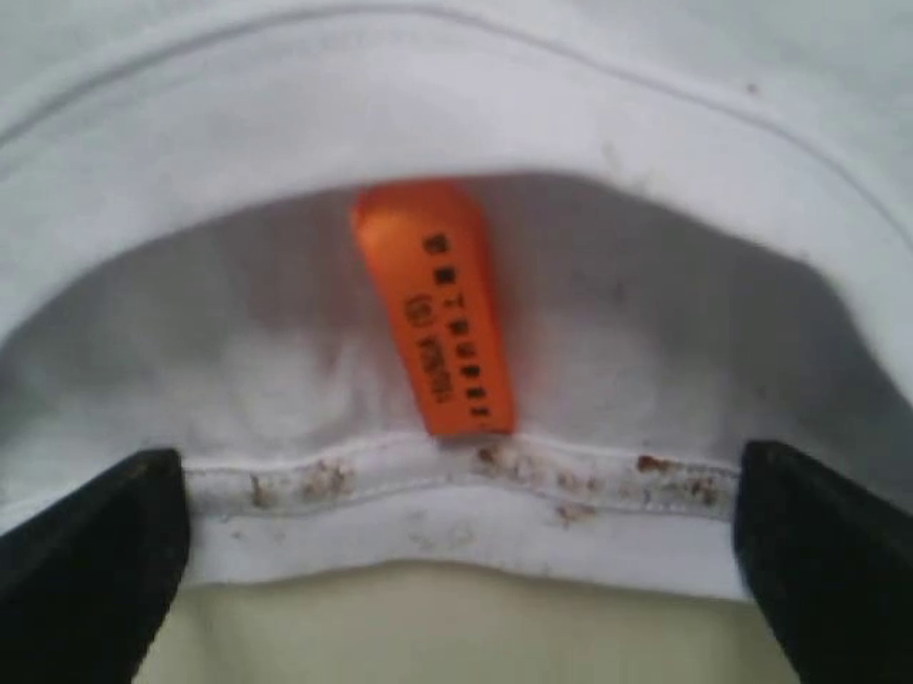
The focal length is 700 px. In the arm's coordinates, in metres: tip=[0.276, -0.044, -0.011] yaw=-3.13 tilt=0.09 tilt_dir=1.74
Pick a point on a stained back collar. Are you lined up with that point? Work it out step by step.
Stained back collar: at (471, 486)
Spot straight below the gripper: (463, 488)
Error right in the image: about 0.001 m
Error up in the image: about 0.000 m
Image right, in the arm's axes = (cos(yaw), sin(yaw)) = (cos(-3.13), sin(-3.13)) = (-1.000, -0.012)
Image up, in the arm's axes = (-sin(yaw), cos(yaw)) = (0.012, -1.000)
Move = error right * image right + error up * image up = 0.001 * (-1.000, -0.012) + 0.000 * (0.012, -1.000) = (-0.001, 0.000) m
New position = tip + move = (0.276, -0.044) + (-0.001, 0.000) = (0.275, -0.044) m
Distance to move = sqrt((-0.001)^2 + 0.000^2) = 0.001 m
Lined up (within 0.02 m)? 0.001 < 0.02, so yes
